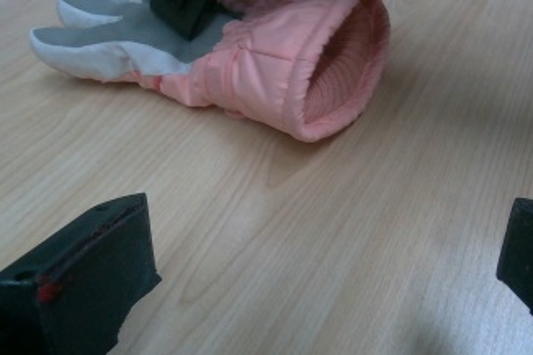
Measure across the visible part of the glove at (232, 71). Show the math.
Real span ~ 17.8 cm
Endpoints: (62, 71), (380, 71)
Apparent span = 380 - 62 = 318 px
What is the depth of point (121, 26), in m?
0.190
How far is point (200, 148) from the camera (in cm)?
17.4
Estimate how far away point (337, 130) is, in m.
0.165
